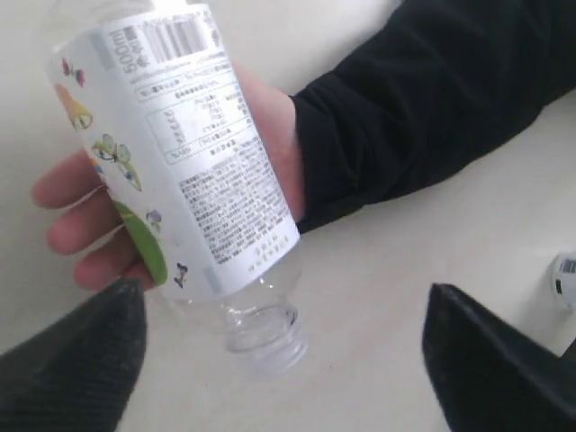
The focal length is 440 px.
Increasing the gripper's distance from the bottle requires a lateral move to the right.
versus the bottle, the palm in camera depth: farther
Moving the bottle over to the palm requires a horizontal shift in the frame to the right.
